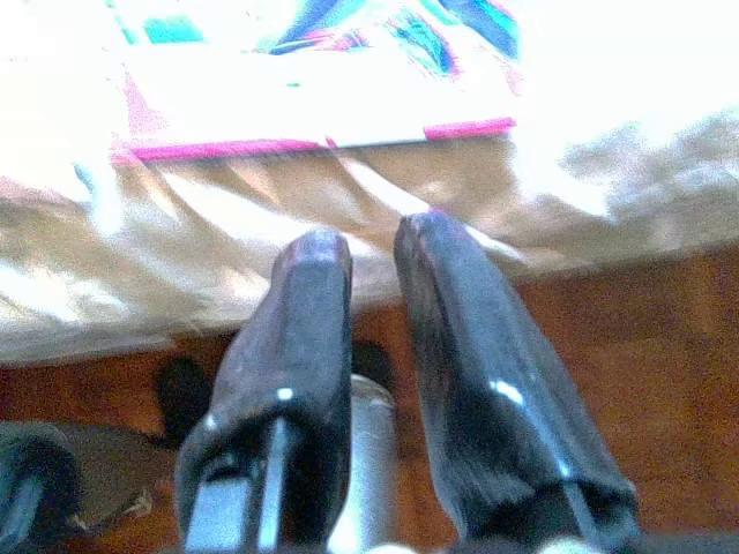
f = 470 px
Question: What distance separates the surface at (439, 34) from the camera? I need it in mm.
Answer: 248 millimeters from the camera.

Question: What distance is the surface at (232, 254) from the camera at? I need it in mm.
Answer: Estimated at 285 millimeters.

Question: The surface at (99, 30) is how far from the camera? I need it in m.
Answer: Approximately 0.250 meters.

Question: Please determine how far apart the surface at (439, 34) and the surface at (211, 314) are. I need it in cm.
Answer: About 22.4 centimeters, straight-line.

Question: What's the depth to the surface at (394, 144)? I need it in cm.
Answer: 25.2 centimeters.

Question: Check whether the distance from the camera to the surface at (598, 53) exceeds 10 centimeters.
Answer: yes

